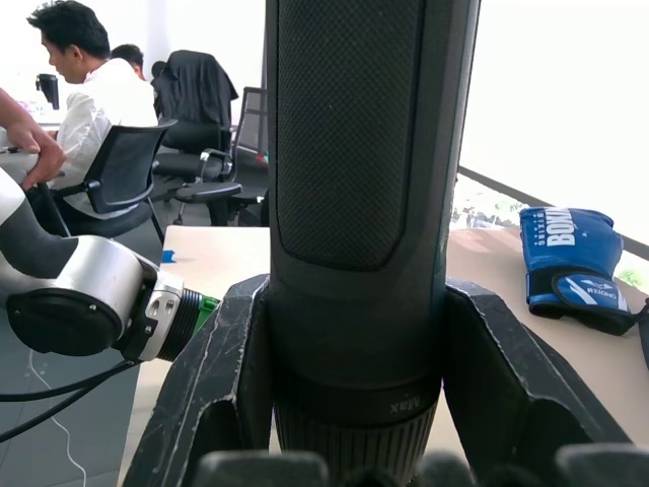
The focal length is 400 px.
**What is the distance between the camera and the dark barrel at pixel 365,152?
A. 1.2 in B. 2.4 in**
B. 2.4 in

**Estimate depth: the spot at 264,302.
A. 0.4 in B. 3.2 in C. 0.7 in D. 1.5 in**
B. 3.2 in

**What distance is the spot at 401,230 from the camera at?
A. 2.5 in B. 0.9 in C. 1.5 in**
A. 2.5 in

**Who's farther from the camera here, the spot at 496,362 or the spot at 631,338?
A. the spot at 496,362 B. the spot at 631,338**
B. the spot at 631,338

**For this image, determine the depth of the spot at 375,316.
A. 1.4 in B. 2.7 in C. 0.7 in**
B. 2.7 in

